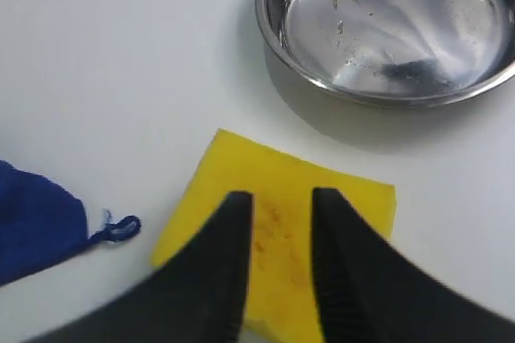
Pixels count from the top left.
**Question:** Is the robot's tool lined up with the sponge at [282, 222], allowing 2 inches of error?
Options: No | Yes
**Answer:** No

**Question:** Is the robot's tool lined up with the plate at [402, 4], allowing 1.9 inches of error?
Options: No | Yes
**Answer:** No

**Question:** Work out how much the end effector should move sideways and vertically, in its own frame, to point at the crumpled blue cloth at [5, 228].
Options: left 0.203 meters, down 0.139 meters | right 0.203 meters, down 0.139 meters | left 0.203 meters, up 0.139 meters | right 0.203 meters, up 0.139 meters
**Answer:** left 0.203 meters, down 0.139 meters

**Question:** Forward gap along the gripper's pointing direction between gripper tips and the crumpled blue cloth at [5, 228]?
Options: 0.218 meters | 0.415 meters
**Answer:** 0.218 meters

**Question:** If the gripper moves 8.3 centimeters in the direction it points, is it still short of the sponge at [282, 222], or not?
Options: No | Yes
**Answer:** Yes

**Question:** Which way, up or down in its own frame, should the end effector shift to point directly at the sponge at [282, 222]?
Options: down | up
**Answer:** down

